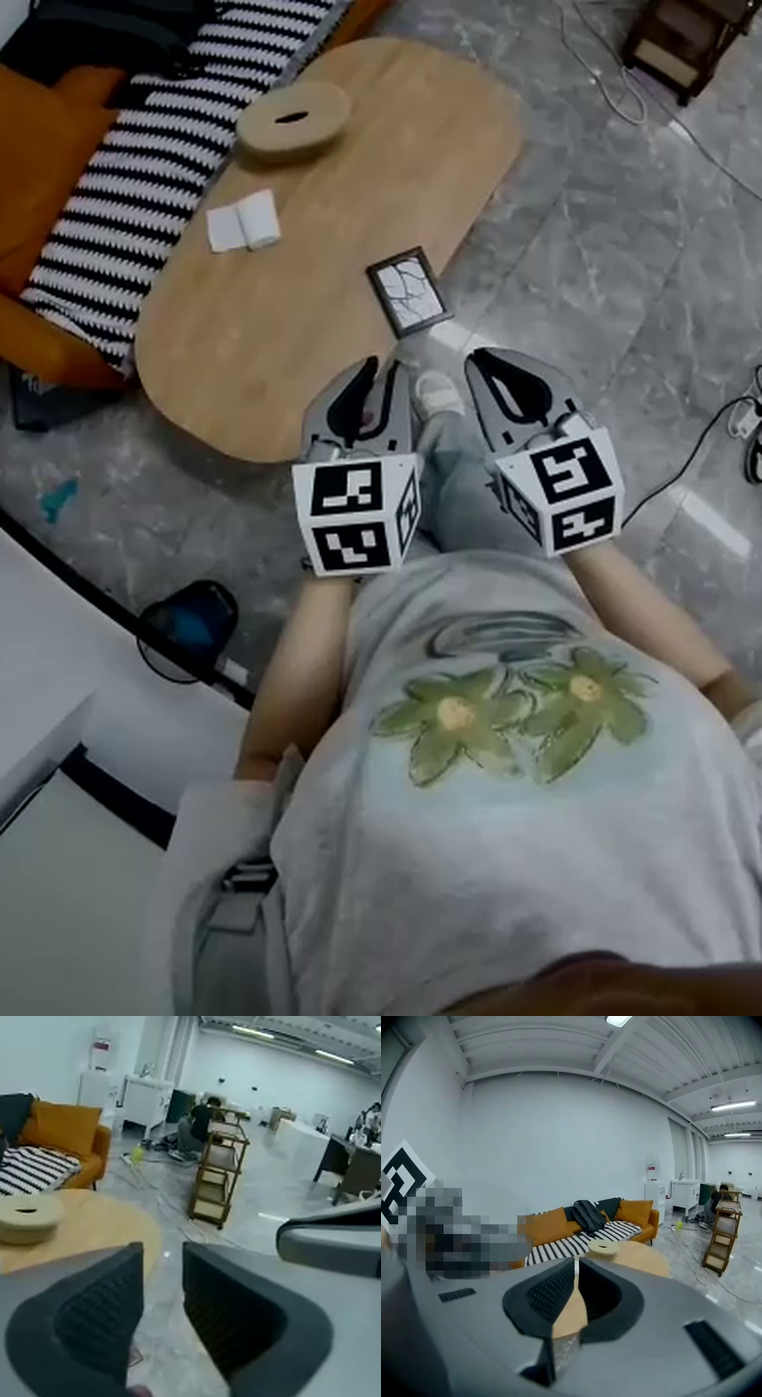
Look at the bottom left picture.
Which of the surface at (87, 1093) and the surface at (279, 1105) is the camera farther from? the surface at (279, 1105)
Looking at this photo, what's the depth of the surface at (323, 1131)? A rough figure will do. 14 ft
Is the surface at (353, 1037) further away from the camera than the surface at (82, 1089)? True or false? true
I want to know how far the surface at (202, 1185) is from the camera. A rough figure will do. 7 ft
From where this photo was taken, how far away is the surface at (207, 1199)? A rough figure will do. 6 ft
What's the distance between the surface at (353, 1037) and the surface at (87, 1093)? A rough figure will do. 17 ft
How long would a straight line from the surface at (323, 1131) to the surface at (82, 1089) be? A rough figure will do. 15 ft
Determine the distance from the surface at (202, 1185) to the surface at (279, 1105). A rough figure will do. 11 ft
